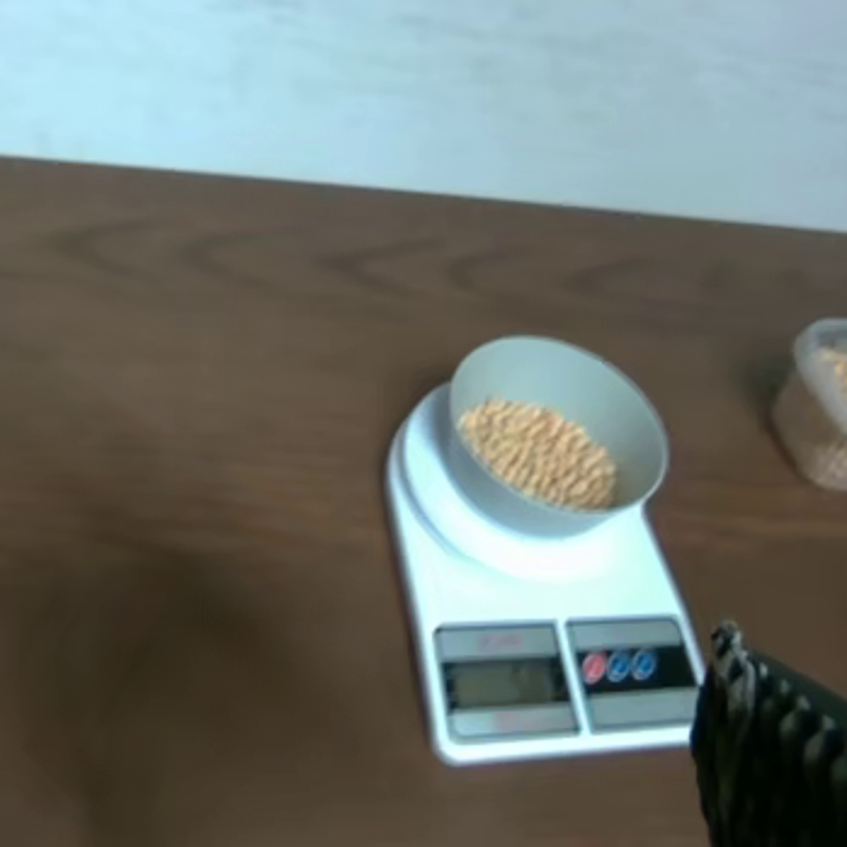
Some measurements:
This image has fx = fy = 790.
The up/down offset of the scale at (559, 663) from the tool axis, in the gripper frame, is 21.7 centimeters down.
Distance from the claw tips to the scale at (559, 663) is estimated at 33.6 centimeters.
